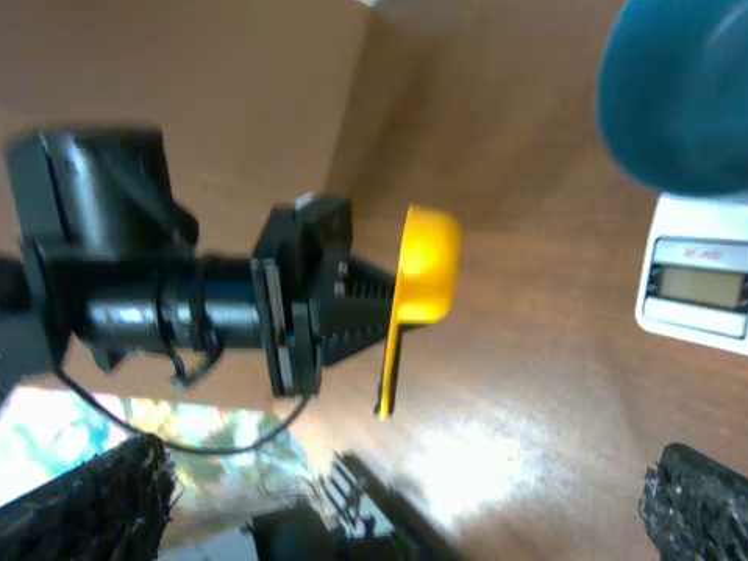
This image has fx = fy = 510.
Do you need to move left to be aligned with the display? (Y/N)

N

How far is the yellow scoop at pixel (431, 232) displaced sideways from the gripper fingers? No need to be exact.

Right by 7 mm

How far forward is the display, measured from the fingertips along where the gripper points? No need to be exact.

205 mm

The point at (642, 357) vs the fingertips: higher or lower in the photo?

Higher

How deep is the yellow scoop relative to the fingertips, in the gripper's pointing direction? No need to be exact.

185 mm

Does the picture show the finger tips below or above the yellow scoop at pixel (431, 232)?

Below

